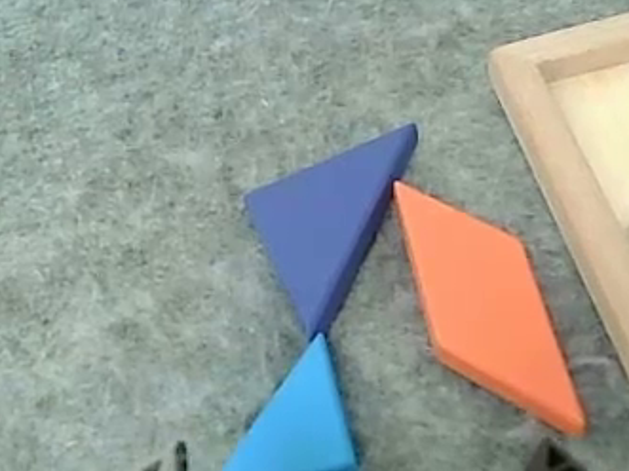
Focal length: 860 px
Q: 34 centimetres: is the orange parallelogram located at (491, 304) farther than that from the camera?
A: No
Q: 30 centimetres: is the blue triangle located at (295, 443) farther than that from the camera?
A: No
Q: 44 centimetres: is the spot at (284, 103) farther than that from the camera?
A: No
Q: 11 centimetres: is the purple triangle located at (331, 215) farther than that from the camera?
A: Yes
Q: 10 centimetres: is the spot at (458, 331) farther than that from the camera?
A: Yes
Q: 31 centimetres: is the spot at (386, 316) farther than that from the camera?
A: No
